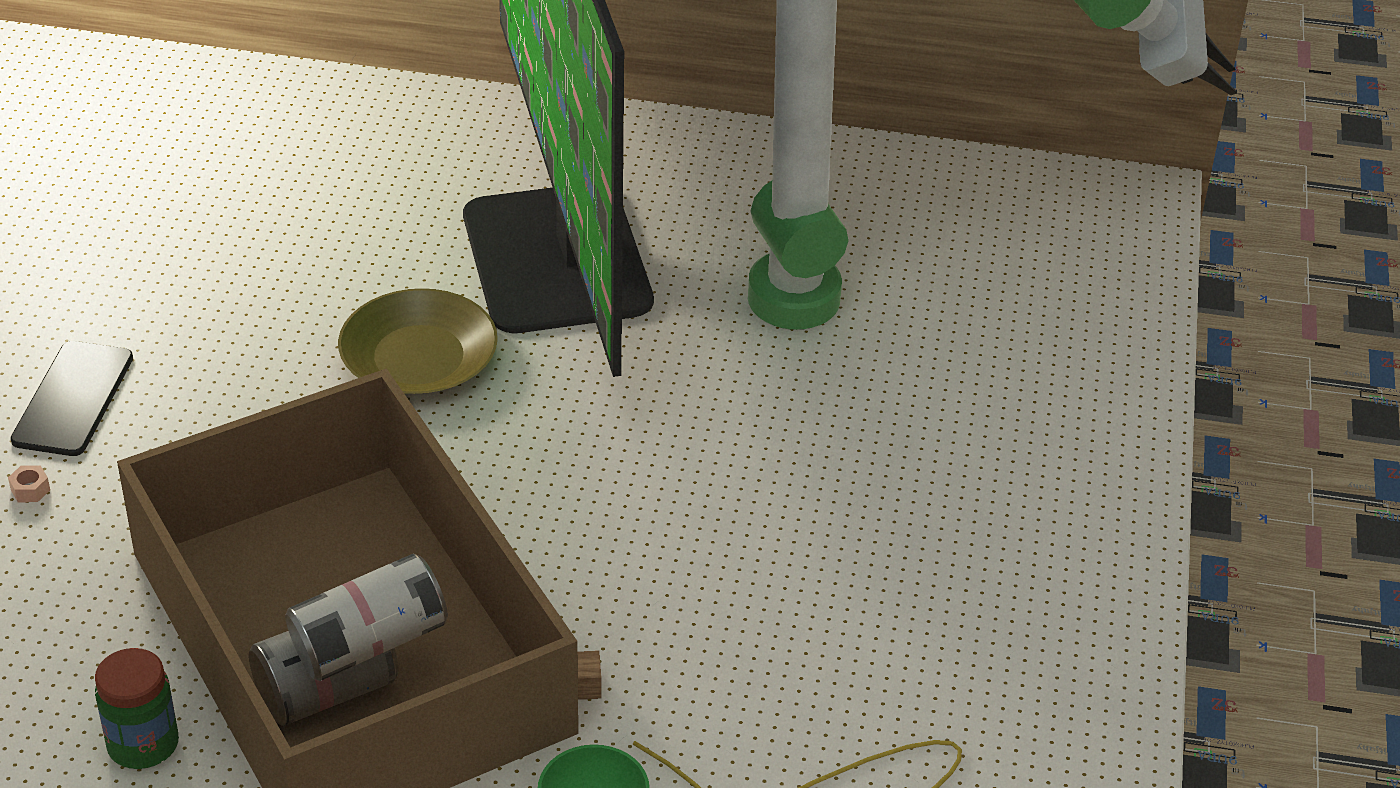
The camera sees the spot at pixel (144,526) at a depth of 2.1 m.
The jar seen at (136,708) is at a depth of 2.0 m.
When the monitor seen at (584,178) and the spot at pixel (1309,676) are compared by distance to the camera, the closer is the monitor seen at (584,178).
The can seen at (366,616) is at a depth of 2.0 m.
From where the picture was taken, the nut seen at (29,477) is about 2.3 m away.
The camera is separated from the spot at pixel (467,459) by 2.3 m.
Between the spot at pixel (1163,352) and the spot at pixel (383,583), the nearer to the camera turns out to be the spot at pixel (383,583).
